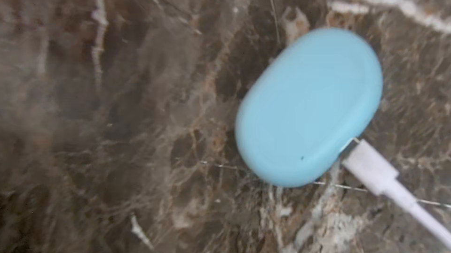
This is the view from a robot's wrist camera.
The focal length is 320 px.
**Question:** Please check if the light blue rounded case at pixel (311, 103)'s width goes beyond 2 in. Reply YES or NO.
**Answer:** NO

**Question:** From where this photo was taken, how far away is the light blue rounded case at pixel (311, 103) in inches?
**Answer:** about 4.3 in

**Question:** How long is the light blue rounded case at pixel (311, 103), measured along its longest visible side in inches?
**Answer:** about 2.3 in

